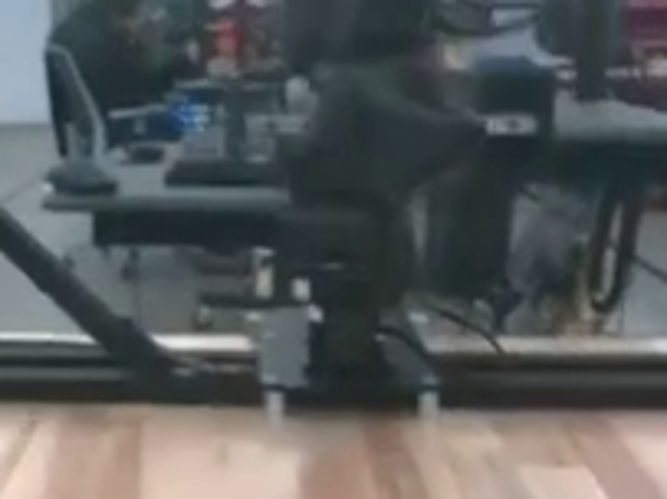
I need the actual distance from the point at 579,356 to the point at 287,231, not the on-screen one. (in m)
Approximately 0.262 metres
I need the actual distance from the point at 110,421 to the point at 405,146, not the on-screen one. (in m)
Approximately 0.291 metres
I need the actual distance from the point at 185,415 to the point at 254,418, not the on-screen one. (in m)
Approximately 0.048 metres
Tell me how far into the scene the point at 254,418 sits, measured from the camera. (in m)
Approximately 0.739 metres
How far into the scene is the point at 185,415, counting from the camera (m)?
Approximately 0.734 metres
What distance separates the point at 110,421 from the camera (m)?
Approximately 0.721 metres
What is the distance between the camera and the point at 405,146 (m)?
Approximately 0.579 metres
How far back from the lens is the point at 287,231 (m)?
Approximately 0.748 metres
